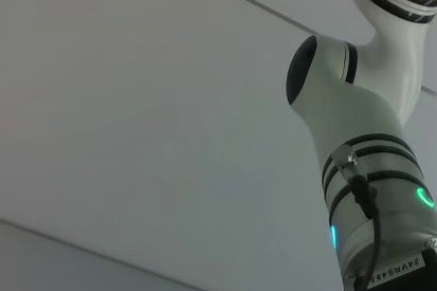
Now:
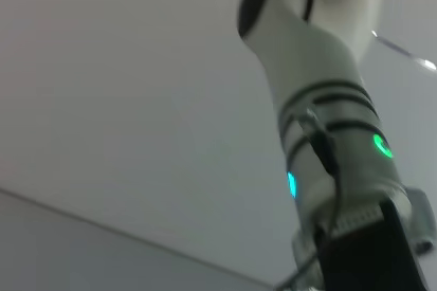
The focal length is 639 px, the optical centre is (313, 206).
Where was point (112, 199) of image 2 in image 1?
[152, 240]
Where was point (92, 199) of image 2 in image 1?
[133, 240]
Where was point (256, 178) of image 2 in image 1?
[290, 218]
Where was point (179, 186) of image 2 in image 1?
[215, 227]
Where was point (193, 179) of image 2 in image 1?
[229, 220]
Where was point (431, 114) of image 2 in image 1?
out of view
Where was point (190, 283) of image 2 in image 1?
out of view
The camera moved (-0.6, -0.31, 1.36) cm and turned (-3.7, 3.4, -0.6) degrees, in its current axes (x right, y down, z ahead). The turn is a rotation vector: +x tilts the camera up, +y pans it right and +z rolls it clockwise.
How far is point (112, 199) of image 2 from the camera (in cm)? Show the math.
In image 1: (152, 240)
Lens distortion: small
With the camera's turn undone = (152, 240) rotated by (3.7, -3.4, 0.6) degrees = (111, 197)
Shift in y = 197 - 199 = -2 px, too small to triangulate
Depth by eye ~ 78.9 cm
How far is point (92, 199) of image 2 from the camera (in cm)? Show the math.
In image 1: (133, 240)
Lens distortion: small
With the camera's turn undone = (133, 240) rotated by (3.7, -3.4, 0.6) degrees = (91, 197)
Shift in y = 197 - 199 = -2 px, too small to triangulate
Depth by eye ~ 78.5 cm
